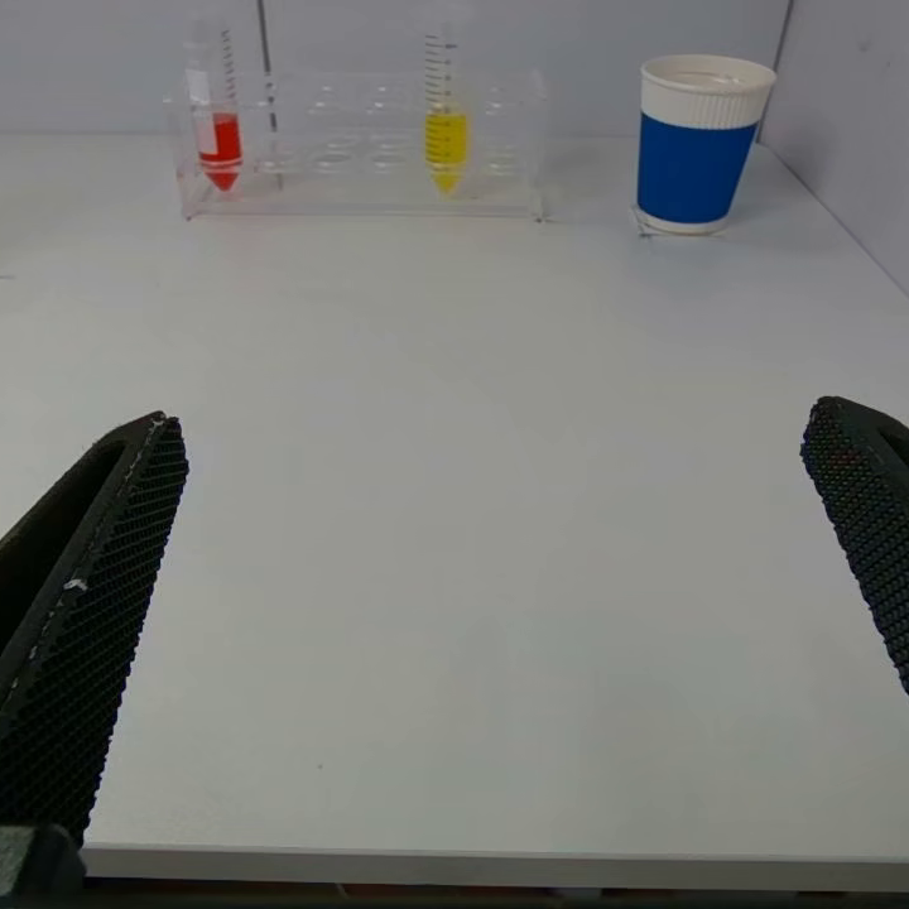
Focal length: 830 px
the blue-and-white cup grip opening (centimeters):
6
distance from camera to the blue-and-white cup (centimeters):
46
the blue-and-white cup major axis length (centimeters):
11
